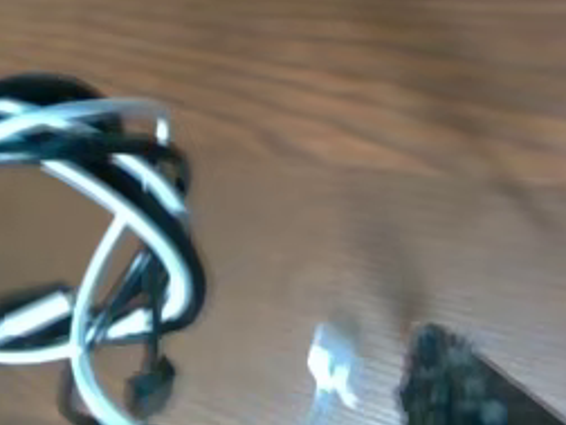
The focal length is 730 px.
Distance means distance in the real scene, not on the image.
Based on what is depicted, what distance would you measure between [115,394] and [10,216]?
0.146 m

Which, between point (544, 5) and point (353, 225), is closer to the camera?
point (544, 5)

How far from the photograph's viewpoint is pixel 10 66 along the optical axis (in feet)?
1.630

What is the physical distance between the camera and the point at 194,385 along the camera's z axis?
0.403 m

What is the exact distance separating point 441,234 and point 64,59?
27.5 cm

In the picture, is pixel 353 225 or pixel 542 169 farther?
pixel 353 225

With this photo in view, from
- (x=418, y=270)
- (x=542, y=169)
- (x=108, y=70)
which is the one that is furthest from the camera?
(x=108, y=70)

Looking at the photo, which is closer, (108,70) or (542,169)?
(542,169)

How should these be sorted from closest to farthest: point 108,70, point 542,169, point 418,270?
point 542,169
point 418,270
point 108,70

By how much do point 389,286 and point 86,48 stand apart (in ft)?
0.821

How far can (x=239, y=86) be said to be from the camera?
404mm

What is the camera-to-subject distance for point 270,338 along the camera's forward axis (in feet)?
1.259

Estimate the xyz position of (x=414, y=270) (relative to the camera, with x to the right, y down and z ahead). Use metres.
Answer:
(0.059, 0.026, 0.352)

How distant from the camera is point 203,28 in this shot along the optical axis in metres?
0.419

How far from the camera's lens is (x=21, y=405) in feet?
1.523

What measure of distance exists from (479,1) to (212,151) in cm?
15.8

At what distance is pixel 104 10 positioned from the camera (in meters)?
0.458

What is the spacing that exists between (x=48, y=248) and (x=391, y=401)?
0.780 feet

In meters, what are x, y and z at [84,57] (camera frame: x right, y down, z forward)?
(-0.131, -0.102, 0.462)

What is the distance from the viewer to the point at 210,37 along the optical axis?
1.365 feet

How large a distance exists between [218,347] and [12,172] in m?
0.202

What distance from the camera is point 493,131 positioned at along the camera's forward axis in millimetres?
340

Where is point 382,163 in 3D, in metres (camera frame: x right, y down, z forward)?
(0.047, -0.025, 0.362)
